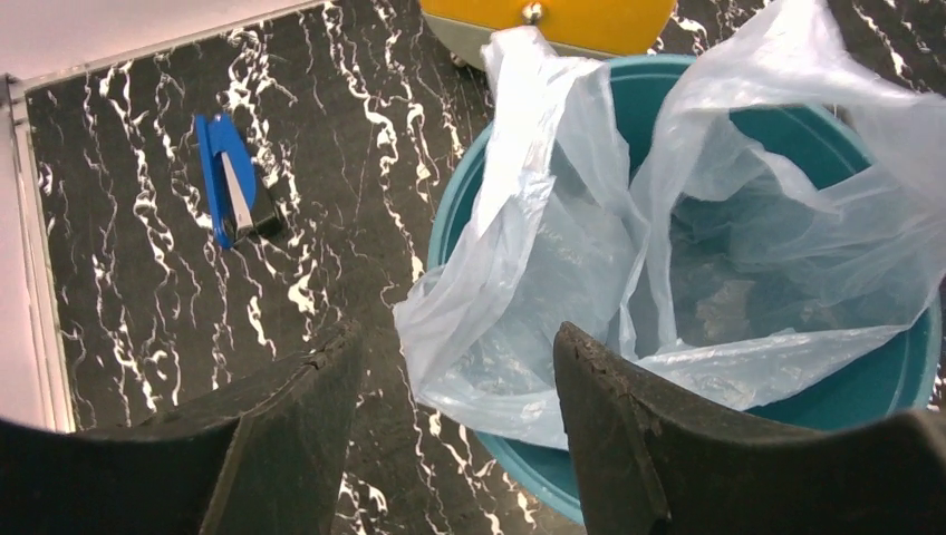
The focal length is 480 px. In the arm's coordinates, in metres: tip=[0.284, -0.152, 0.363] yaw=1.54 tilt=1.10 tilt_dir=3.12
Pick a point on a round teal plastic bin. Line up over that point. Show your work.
Round teal plastic bin: pixel (881, 385)
Going straight down, the gripper lands at: (457, 334)
Gap right in the image ~ 0.210 m
Gap up in the image ~ -0.018 m
Image right, in the arm's axes = (cos(yaw), sin(yaw)) = (cos(1.54), sin(1.54)) = (0.031, 1.000)
Image up, in the arm's axes = (-sin(yaw), cos(yaw)) = (-1.000, 0.031)
Move = gap right * image right + gap up * image up = 0.210 * (0.031, 1.000) + (-0.018) * (-1.000, 0.031) = (0.025, 0.209) m
Goal = tip + move = (0.284, -0.152) + (0.025, 0.209) = (0.309, 0.057) m
Length of the move = sqrt(0.025**2 + 0.209**2) = 0.210 m
Lined up already (within 0.02 m)? 0.210 >= 0.02, so no
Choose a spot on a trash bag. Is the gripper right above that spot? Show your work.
Trash bag: pixel (743, 275)
Going straight down, the gripper lands at: (457, 334)
Gap right in the image ~ 0.169 m
Gap up in the image ~ 0.046 m
Image right, in the arm's axes = (cos(yaw), sin(yaw)) = (cos(1.54), sin(1.54)) = (0.031, 1.000)
Image up, in the arm's axes = (-sin(yaw), cos(yaw)) = (-1.000, 0.031)
Move = gap right * image right + gap up * image up = 0.169 * (0.031, 1.000) + 0.046 * (-1.000, 0.031) = (-0.041, 0.170) m
Goal = tip + move = (0.284, -0.152) + (-0.041, 0.170) = (0.243, 0.018) m
Length of the move = sqrt((-0.041)**2 + 0.170**2) = 0.175 m
Lined up (within 0.02 m)? 0.175 >= 0.02, so no
